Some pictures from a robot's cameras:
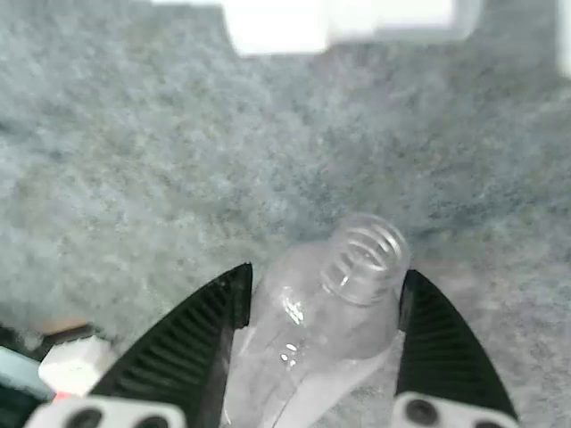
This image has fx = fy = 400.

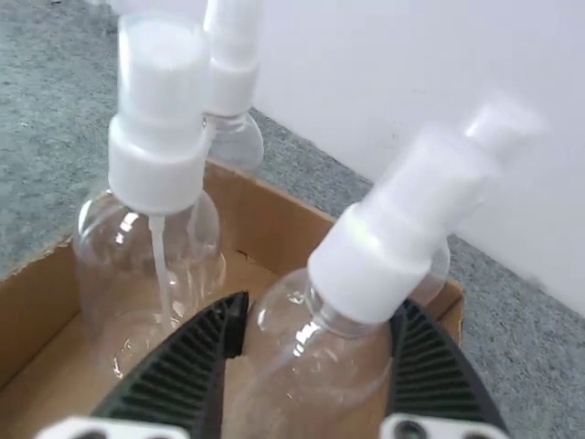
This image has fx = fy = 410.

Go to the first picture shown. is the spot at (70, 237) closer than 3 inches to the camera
no
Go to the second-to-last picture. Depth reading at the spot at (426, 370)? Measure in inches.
3.5 inches
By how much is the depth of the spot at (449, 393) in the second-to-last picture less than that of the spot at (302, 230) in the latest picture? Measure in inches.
5.0 inches
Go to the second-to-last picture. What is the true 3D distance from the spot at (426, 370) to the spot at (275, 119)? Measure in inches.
2.9 inches
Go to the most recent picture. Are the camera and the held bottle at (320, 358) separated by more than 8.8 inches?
no
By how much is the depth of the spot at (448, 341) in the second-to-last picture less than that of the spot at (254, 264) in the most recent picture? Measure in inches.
5.4 inches
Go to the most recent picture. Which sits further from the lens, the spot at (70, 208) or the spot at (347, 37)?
the spot at (347, 37)
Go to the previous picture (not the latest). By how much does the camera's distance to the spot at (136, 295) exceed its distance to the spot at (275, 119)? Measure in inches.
2.7 inches
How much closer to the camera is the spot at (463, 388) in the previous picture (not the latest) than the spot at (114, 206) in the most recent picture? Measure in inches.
1.2 inches
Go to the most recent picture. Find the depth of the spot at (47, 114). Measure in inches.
10.6 inches
